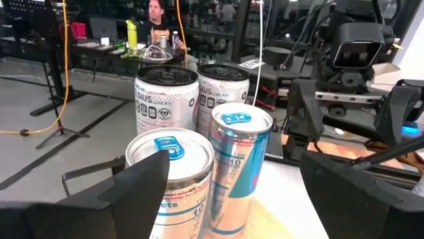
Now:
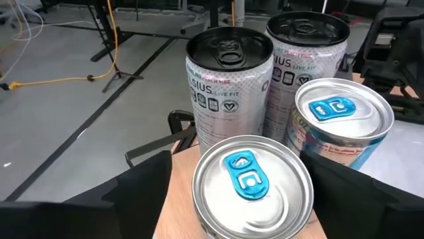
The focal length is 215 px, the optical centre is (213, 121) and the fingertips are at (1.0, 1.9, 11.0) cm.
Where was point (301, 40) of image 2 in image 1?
[218, 77]
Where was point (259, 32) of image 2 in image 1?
[190, 69]
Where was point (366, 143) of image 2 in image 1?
[255, 135]
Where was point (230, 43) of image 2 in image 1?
[168, 73]
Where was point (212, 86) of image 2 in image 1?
[152, 96]
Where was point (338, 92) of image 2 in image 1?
[241, 110]
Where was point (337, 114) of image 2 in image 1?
[239, 120]
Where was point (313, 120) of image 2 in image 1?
[223, 123]
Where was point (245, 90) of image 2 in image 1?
[176, 101]
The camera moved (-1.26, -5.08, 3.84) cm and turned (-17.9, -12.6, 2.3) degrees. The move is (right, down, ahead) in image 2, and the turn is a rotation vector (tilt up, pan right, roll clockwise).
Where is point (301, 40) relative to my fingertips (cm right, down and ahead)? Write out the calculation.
Same point in image 1: (218, 77)
Lens distortion: small
With the camera's turn undone = (218, 77) rotated by (17.9, 12.6, -2.3) degrees = (267, -5)
Disparity in y = -5 - 40 = -45 px
Pixels from centre = -5 - 121 = -126 px
Depth = (focal length * move down - pixels from centre * move ahead) / disparity = (215 * (-5.08) - (-126) * 3.84) / (-45) = (-1092.2 - (-483.84)) / (-45) = -608.36 / (-45) = 13.5 cm
Right of the camera = (x - centre x) * depth / focal length = (301 - 213) * 13.5 / 215 = 5.5 cm
Down from the camera = (y - centre y) * depth / focal length = (40 - 121) * 13.5 / 215 = -5.1 cm
Offset = (right, down, depth) - fingertips = (5.5, -5.1, 13.5) - (1.0, 1.9, 11.0) = (4.5, -7.0, 2.5) cm
Would the fingertips close on that exact spot? no
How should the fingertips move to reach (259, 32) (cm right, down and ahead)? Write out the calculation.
Same point in image 1: (190, 69)
Lens distortion: small
With the camera's turn undone = (190, 69) rotated by (17.9, 12.6, -2.3) degrees = (234, -11)
Disparity in y = -11 - 32 = -43 px
Pixels from centre = -11 - 121 = -132 px
Depth = (focal length * move down - pixels from centre * move ahead) / disparity = (215 * (-5.08) - (-132) * 3.84) / (-43) = (-1092.2 - (-506.88)) / (-43) = -585.32 / (-43) = 13.6 cm
Right of the camera = (x - centre x) * depth / focal length = (259 - 213) * 13.6 / 215 = 2.9 cm
Down from the camera = (y - centre y) * depth / focal length = (32 - 121) * 13.6 / 215 = -5.6 cm
Offset = (right, down, depth) - fingertips = (2.9, -5.6, 13.6) - (1.0, 1.9, 11.0) = (1.9, -7.5, 2.6) cm
Would the fingertips close on that exact spot? no
